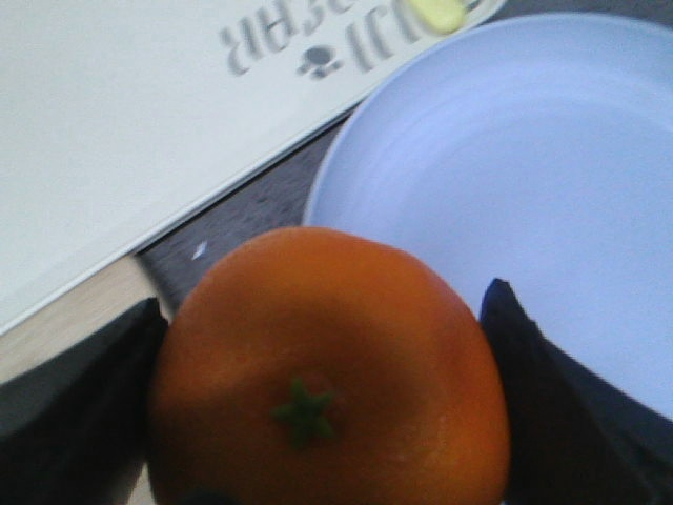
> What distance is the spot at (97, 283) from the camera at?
20.7 cm
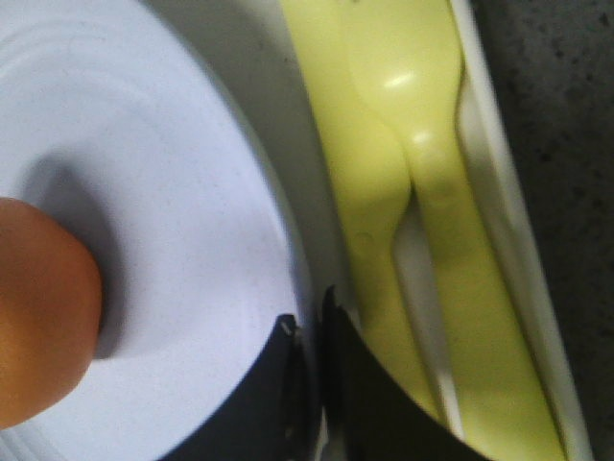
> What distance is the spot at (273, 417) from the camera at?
7.1 cm
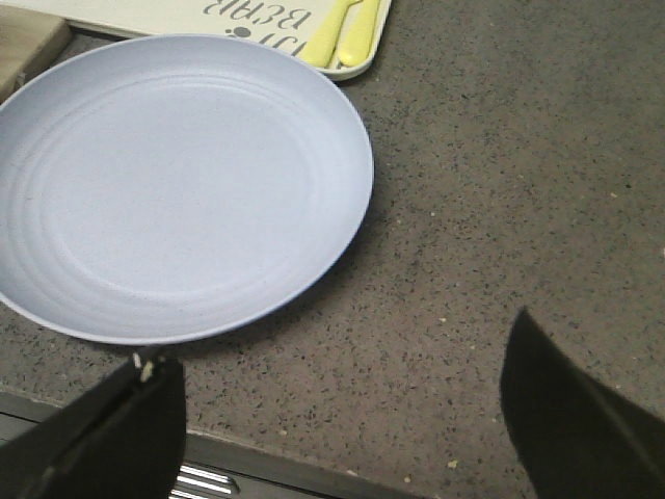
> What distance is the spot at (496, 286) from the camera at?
28.9 cm
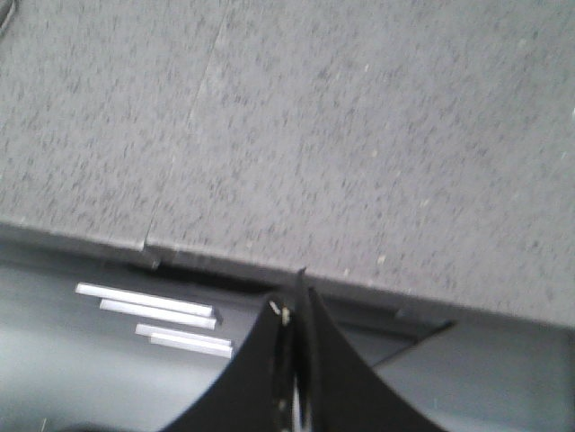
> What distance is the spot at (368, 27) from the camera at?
34.1 cm
